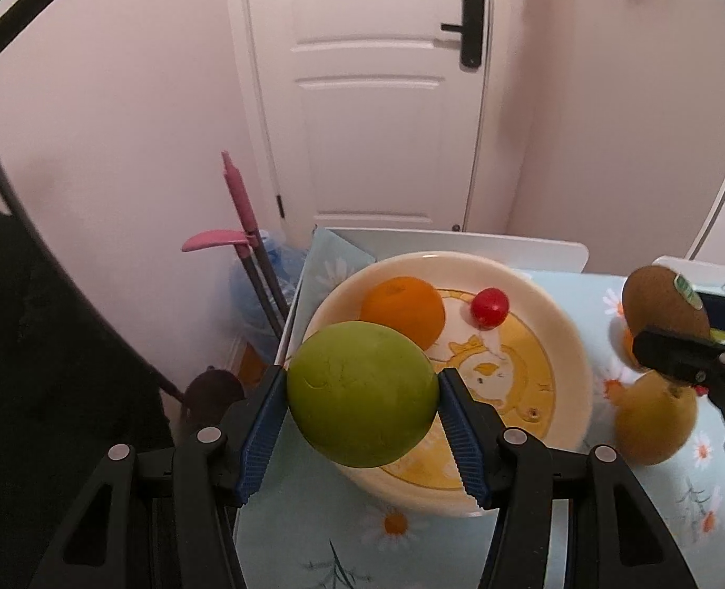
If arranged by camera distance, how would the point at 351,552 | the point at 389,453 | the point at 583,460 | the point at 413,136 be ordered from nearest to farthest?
the point at 583,460, the point at 389,453, the point at 351,552, the point at 413,136

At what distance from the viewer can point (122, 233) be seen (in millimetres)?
511

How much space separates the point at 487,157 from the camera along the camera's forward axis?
1.030 metres

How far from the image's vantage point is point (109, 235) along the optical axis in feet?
1.549

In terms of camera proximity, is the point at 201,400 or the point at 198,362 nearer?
the point at 201,400

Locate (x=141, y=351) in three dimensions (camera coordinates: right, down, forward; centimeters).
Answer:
(-48.3, 12.6, 58.5)

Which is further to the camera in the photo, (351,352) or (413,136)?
(413,136)

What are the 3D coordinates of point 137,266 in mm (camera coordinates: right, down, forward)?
(-477, -58, 566)

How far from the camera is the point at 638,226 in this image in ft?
1.479

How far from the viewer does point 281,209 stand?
1.287 metres

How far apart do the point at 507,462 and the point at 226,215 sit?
104.1cm

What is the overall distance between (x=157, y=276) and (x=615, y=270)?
40.06 inches

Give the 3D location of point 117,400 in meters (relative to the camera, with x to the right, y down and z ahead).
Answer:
(-0.314, 0.137, 0.313)

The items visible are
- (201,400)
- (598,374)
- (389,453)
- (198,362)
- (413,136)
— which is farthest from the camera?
(413,136)

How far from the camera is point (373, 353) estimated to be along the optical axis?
0.321 ft

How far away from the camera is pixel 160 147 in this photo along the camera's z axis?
58.4cm

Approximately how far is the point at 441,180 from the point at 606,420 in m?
1.086

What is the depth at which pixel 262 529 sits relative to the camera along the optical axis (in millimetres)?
145

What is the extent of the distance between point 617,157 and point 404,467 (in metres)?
0.722

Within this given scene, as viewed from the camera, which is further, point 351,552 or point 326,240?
point 326,240

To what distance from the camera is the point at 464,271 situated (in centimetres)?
26.0

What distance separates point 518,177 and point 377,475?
1.209 meters

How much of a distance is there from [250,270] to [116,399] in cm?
27.4
